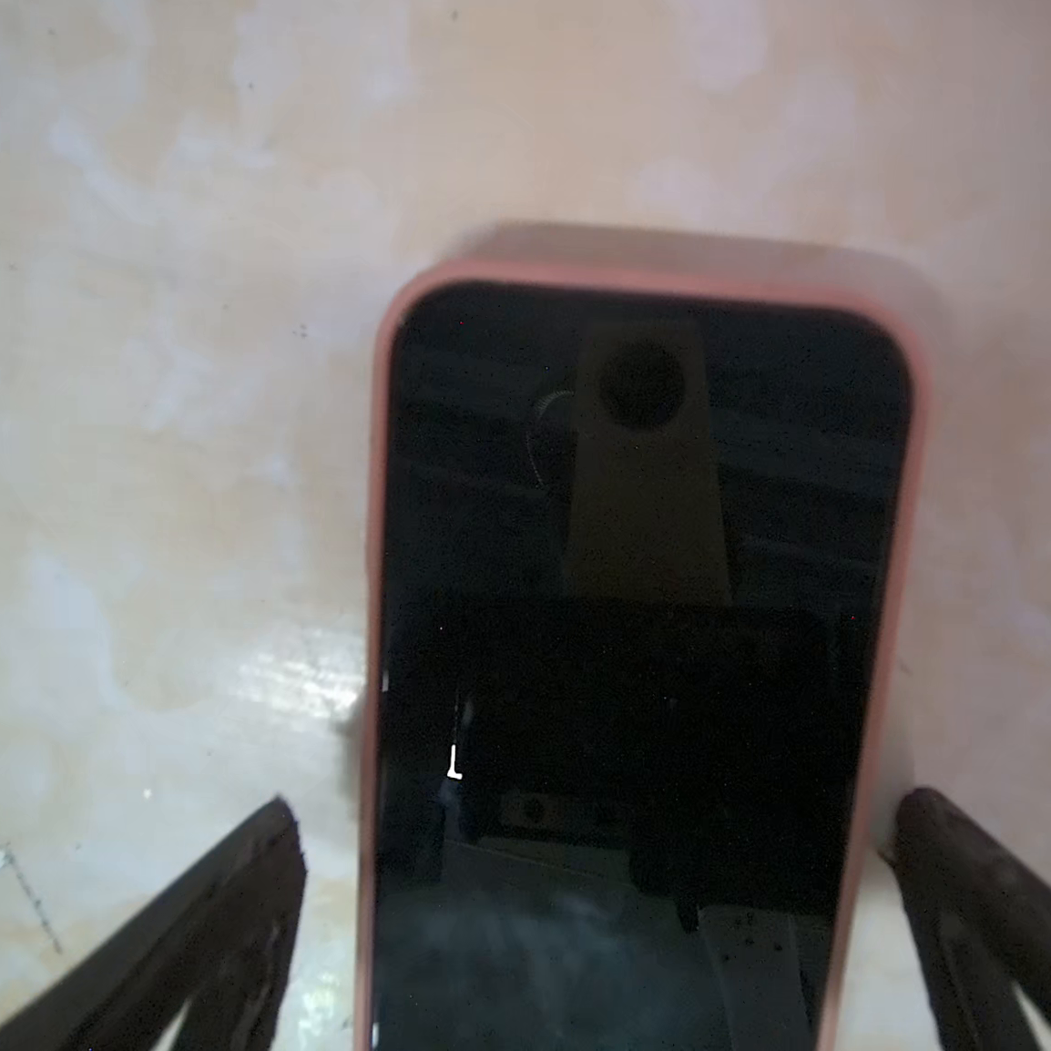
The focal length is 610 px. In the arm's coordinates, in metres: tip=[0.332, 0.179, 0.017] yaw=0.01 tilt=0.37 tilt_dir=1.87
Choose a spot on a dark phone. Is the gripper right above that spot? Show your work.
Dark phone: at (643, 456)
Where the gripper would land: (589, 827)
Gap right in the picture: about 0.009 m
Gap up in the picture: about 0.054 m
Picture right, in the arm's axes = (cos(yaw), sin(yaw)) = (cos(0.01), sin(0.01)) = (1.000, 0.010)
Picture up, in the arm's axes = (-sin(yaw), cos(yaw)) = (-0.010, 1.000)
Move = gap right * picture right + gap up * picture up = 0.009 * (1.000, 0.010) + 0.054 * (-0.010, 1.000) = (0.008, 0.054) m
Goal = tip + move = (0.332, 0.179) + (0.008, 0.054) = (0.340, 0.233) m
Distance to move = sqrt(0.008^2 + 0.054^2) = 0.055 m
Lined up (within 0.02 m)? 0.055 >= 0.02, so no
